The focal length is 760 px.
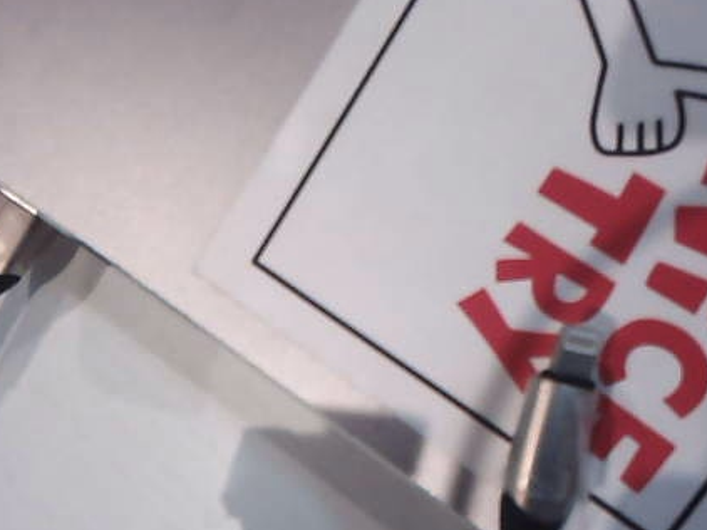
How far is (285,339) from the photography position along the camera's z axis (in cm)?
12.5

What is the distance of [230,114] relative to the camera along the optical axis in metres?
0.13

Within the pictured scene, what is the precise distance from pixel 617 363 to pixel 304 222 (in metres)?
0.05

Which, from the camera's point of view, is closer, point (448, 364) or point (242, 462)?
point (448, 364)

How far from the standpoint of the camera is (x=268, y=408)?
14.5 centimetres

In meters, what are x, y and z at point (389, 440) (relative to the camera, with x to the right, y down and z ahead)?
(0.006, 0.027, 0.117)

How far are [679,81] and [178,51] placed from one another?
84mm

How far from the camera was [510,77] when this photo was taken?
120 millimetres

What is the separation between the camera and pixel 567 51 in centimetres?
11.8

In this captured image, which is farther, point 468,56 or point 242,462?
point 242,462

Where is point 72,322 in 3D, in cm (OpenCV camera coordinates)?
(-5.9, 1.2, 16.1)

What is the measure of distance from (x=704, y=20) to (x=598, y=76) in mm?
16

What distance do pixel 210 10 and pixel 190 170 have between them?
0.095ft

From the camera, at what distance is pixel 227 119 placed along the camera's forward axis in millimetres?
134

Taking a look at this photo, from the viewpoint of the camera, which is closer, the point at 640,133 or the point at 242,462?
the point at 640,133

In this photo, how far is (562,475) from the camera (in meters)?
0.10

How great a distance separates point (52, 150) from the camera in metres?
0.14

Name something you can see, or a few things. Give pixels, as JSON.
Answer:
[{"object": "charging cable", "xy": [553, 435]}]
